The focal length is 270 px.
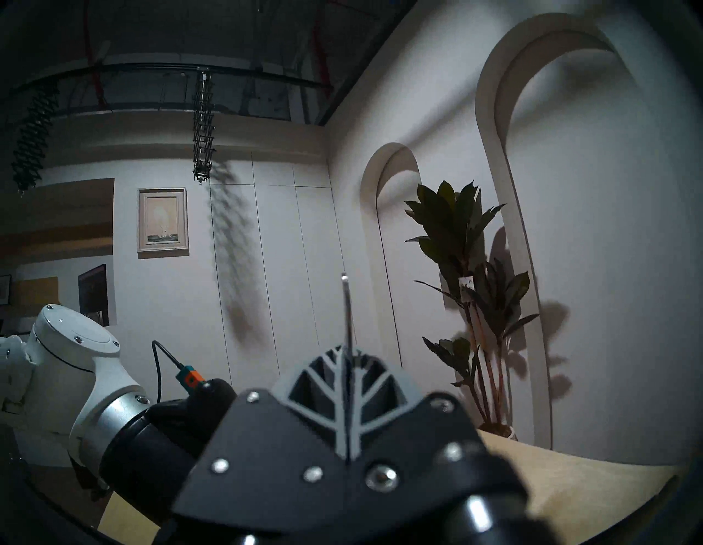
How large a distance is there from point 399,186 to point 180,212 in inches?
74.02

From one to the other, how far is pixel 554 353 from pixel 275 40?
12.362ft

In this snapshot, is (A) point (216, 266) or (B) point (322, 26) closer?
(A) point (216, 266)

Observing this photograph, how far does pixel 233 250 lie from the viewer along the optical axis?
2.32 meters

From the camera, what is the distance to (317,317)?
8.476 feet

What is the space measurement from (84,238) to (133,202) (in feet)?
1.90

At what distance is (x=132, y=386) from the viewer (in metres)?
0.18

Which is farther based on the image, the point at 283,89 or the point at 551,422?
the point at 283,89

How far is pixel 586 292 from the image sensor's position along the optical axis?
43.75 inches

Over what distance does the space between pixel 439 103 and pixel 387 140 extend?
1.806 feet

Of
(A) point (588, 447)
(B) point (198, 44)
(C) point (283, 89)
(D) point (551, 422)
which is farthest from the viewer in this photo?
(C) point (283, 89)

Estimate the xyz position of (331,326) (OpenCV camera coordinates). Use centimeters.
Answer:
(-16.0, 53.7, 263.5)

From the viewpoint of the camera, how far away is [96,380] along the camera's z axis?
157 mm

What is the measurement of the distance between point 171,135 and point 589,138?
3.05 metres

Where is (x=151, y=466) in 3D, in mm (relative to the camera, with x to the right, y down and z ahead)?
(-124, 123, 138)

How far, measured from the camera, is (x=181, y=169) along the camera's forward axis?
2.21m

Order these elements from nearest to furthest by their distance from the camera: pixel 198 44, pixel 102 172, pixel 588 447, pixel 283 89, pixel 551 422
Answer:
pixel 588 447, pixel 551 422, pixel 102 172, pixel 198 44, pixel 283 89

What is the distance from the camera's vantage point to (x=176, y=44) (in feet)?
7.51

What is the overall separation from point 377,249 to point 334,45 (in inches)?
94.99

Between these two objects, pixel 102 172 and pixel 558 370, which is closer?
pixel 558 370

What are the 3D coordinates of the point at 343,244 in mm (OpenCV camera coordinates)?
(-43, -296, 2785)

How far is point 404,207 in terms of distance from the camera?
2.22 m

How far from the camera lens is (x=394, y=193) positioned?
2.32 metres
